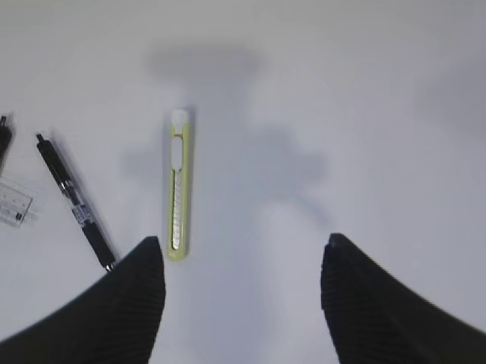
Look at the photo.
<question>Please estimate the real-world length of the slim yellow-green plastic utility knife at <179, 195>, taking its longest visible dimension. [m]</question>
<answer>0.124</answer>
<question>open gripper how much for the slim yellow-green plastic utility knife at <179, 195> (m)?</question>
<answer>0.016</answer>
